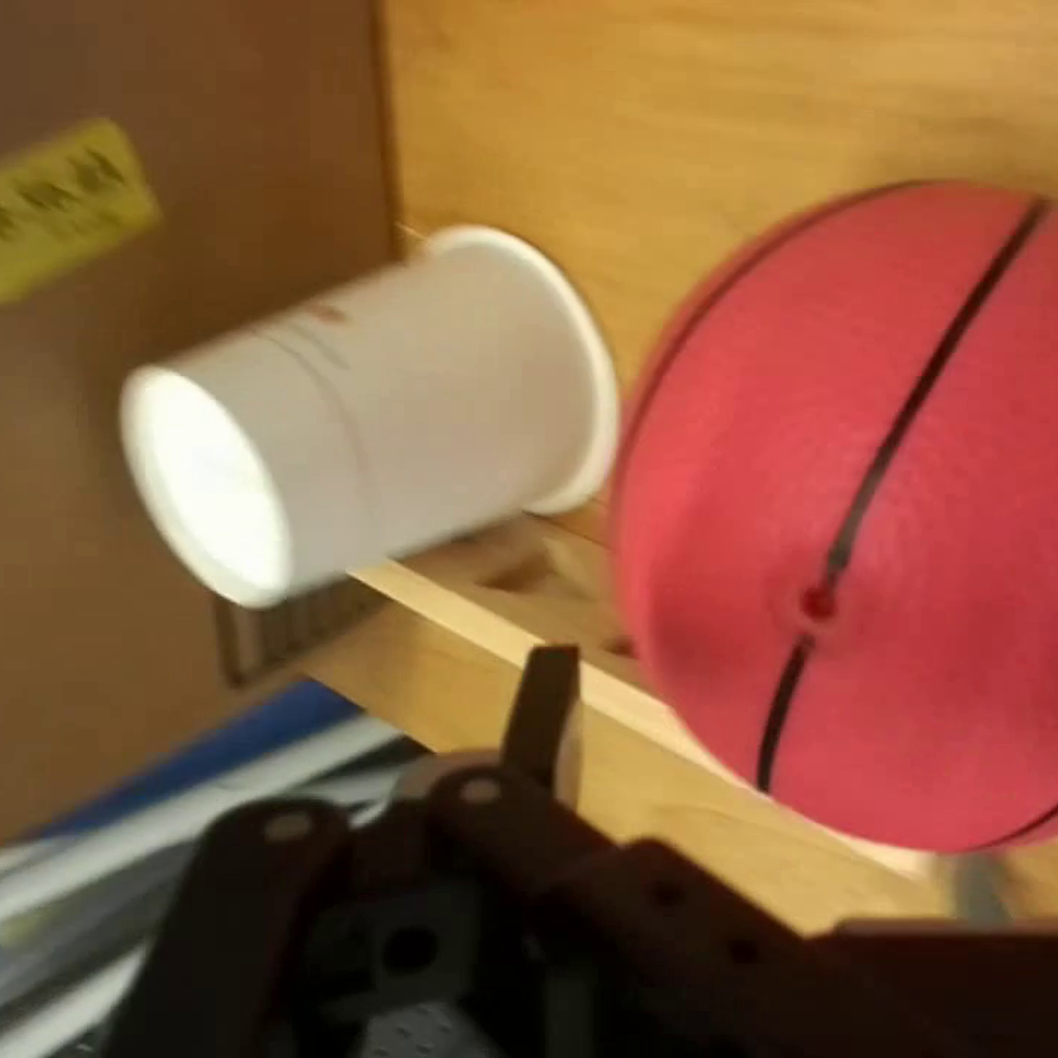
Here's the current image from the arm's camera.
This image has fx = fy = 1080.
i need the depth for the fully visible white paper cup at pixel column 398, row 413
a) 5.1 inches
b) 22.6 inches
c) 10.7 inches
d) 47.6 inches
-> c) 10.7 inches
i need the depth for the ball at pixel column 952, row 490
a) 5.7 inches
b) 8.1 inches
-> a) 5.7 inches
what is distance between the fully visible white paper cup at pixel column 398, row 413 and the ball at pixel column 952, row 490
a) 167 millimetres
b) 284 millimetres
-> a) 167 millimetres
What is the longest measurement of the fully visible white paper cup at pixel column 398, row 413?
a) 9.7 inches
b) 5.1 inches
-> b) 5.1 inches
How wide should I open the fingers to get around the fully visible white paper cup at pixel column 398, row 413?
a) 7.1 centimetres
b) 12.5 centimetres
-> a) 7.1 centimetres
